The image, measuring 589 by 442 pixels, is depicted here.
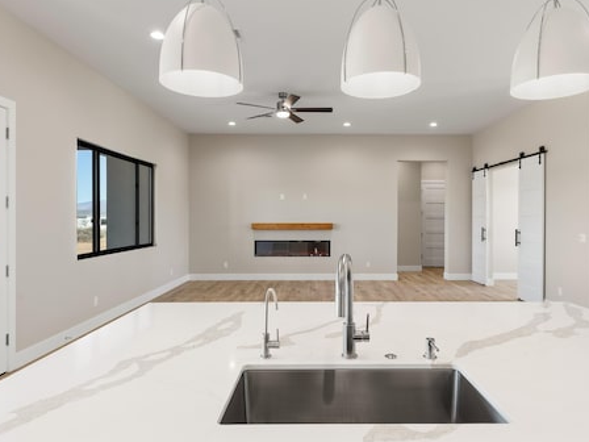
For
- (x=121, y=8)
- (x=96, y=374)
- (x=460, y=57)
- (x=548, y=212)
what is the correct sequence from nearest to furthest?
(x=96, y=374) → (x=121, y=8) → (x=460, y=57) → (x=548, y=212)

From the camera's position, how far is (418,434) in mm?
773

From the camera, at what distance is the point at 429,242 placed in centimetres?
988

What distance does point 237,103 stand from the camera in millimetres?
5745

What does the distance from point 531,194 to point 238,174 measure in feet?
17.1

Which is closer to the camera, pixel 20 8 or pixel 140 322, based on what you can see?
pixel 140 322

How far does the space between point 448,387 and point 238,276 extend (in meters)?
7.38

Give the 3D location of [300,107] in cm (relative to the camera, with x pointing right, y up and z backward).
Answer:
(10, 169, -624)

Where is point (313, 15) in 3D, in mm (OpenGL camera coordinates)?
(167, 1694, -3460)

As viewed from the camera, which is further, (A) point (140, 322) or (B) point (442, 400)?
(A) point (140, 322)

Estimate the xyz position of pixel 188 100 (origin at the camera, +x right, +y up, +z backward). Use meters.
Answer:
(-1.48, 1.70, -6.03)

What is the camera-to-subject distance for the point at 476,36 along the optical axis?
3764mm

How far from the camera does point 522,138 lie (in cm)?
604

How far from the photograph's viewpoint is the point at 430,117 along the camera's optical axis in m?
6.80

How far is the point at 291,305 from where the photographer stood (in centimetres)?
190

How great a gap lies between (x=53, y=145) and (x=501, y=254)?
7872 millimetres

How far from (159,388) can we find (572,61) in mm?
1396

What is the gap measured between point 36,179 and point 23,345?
4.68ft

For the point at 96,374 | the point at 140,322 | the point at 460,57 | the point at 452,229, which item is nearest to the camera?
the point at 96,374

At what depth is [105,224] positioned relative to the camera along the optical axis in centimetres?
528

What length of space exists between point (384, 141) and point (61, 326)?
626 cm

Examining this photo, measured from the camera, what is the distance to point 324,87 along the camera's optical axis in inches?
209

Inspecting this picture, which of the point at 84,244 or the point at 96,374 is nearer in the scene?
the point at 96,374
